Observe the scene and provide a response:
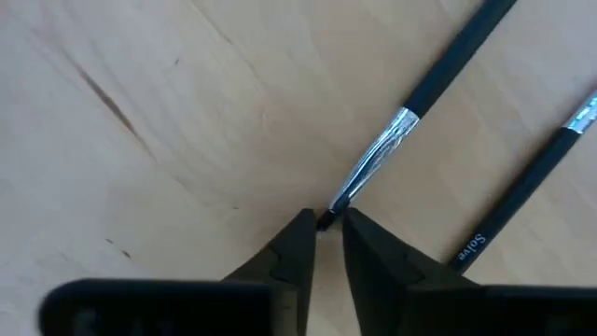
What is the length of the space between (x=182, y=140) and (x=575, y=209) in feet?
0.424

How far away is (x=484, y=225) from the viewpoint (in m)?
0.102

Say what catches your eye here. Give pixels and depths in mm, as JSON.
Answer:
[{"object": "dark-handled makeup brush", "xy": [438, 75], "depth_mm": 91}]

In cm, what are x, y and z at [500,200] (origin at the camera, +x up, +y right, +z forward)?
(-1.0, 6.7, 10.0)

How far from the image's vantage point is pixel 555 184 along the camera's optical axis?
0.098 meters

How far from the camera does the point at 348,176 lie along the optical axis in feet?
0.320

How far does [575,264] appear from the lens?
0.340 feet

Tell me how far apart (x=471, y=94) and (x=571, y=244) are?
0.064m

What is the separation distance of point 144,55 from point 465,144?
0.100 meters

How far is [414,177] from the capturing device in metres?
0.096

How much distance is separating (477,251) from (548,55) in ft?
0.214

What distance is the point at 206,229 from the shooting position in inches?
3.83

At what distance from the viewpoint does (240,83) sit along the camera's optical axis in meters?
0.088

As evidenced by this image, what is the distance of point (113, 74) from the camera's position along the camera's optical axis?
0.087m

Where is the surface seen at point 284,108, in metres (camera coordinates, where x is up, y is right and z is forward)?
(0.019, -0.005, 0.090)
